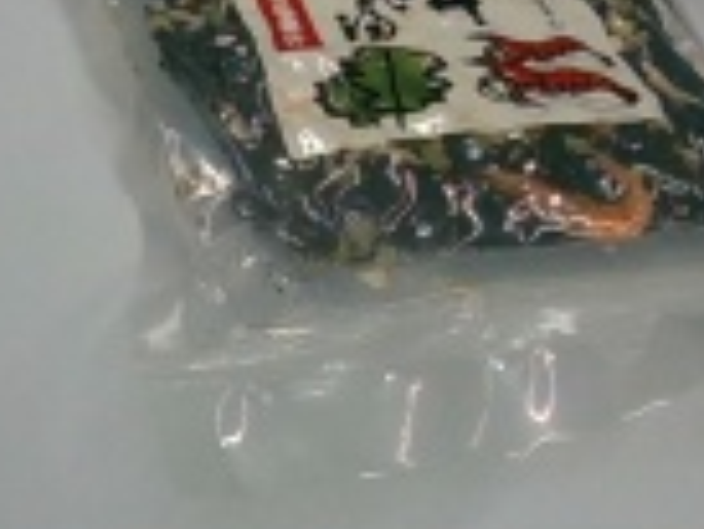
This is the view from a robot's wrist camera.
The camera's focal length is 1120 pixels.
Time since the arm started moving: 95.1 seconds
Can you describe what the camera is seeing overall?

A clear, shiny plastic package with dark contents lies on a plain grey surface. A pale label on it shows a green leaf-like drawing and red shapes that look like chilies or shrimp. The picture is quite blurry, and the package runs past the top and right edges.

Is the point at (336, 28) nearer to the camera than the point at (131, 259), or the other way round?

point at (131, 259)

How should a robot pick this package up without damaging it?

Gently, without tearing the plastic

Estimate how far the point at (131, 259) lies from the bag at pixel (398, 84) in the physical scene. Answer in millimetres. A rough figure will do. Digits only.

78

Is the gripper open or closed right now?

I can't tell, because no gripper is visible in the photo.

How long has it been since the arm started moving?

95.1 seconds

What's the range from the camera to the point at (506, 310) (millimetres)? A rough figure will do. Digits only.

247

